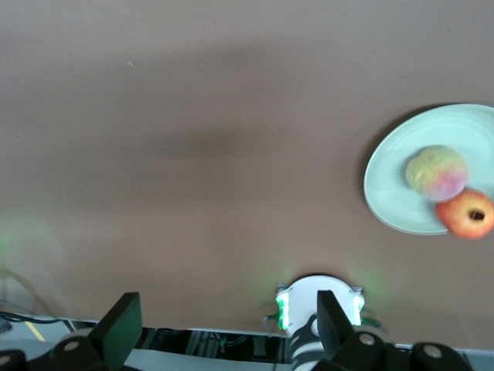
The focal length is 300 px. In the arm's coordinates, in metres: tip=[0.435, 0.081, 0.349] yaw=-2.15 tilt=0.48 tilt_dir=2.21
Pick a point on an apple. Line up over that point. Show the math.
Apple: pixel (467, 214)
Going straight down, the gripper lands at: (279, 105)
Gap right in the image ≈ 0.284 m
Gap up in the image ≈ -0.126 m
Image right, in the arm's axes = (cos(yaw), sin(yaw)) = (cos(-2.15), sin(-2.15)) = (-0.547, -0.837)
Image up, in the arm's axes = (-sin(yaw), cos(yaw)) = (0.837, -0.547)
Move = gap right * image right + gap up * image up = 0.284 * (-0.547, -0.837) + (-0.126) * (0.837, -0.547) = (-0.261, -0.169) m
Target = tip + move = (0.435, 0.081) + (-0.261, -0.169) = (0.174, -0.088) m
Length of the move = sqrt((-0.261)^2 + (-0.169)^2) = 0.311 m
Already lined up (within 0.02 m)? 0.311 >= 0.02, so no
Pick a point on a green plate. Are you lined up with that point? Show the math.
Green plate: pixel (458, 127)
Going straight down, the gripper lands at: (279, 105)
Gap right in the image ≈ 0.261 m
Gap up in the image ≈ -0.018 m
Image right, in the arm's axes = (cos(yaw), sin(yaw)) = (cos(-2.15), sin(-2.15)) = (-0.547, -0.837)
Image up, in the arm's axes = (-sin(yaw), cos(yaw)) = (0.837, -0.547)
Move = gap right * image right + gap up * image up = 0.261 * (-0.547, -0.837) + (-0.018) * (0.837, -0.547) = (-0.158, -0.209) m
Target = tip + move = (0.435, 0.081) + (-0.158, -0.209) = (0.277, -0.128) m
Length of the move = sqrt((-0.158)^2 + (-0.209)^2) = 0.262 m
Lined up (within 0.02 m)? 0.262 >= 0.02, so no
